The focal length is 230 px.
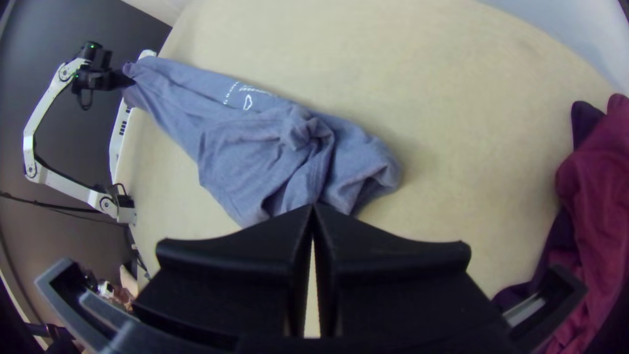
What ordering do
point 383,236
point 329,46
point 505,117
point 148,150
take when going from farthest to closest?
point 148,150 → point 329,46 → point 505,117 → point 383,236

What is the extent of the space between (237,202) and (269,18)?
284 mm

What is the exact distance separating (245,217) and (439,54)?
27.3cm

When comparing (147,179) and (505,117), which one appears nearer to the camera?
(505,117)

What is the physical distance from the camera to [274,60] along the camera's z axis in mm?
289

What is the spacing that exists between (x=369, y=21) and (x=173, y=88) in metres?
0.385

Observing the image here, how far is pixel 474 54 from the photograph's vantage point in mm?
171

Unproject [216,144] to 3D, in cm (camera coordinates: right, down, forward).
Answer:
(-13.1, -0.8, 28.0)

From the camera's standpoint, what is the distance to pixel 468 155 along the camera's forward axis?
0.165 meters

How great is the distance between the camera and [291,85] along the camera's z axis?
267 millimetres

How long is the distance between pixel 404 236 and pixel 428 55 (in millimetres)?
178

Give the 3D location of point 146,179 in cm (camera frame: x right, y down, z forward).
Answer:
(-42.4, 7.3, 44.8)

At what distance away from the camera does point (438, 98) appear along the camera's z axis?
0.186m

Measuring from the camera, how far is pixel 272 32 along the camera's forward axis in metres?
0.305

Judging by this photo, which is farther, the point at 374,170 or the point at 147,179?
the point at 147,179

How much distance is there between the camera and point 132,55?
107.3cm

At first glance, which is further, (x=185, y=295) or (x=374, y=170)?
(x=374, y=170)

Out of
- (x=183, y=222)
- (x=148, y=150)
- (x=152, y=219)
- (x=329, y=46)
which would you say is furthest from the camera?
(x=148, y=150)

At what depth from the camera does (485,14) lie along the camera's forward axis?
0.538 feet

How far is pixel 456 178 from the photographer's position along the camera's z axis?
0.550ft

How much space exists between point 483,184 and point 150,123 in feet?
2.232

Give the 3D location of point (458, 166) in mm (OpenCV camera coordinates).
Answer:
(126, 14, 168)

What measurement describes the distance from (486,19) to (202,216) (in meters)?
0.468
